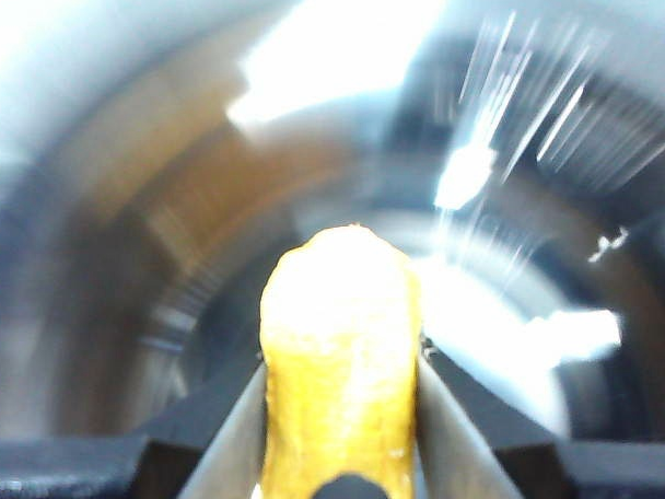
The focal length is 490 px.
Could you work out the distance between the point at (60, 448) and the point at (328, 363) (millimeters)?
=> approx 56 millimetres
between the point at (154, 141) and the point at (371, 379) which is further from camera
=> I'd go with the point at (154, 141).
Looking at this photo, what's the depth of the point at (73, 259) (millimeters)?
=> 146 millimetres from the camera.
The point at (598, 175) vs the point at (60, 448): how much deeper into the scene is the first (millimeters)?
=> 105 millimetres, approximately.
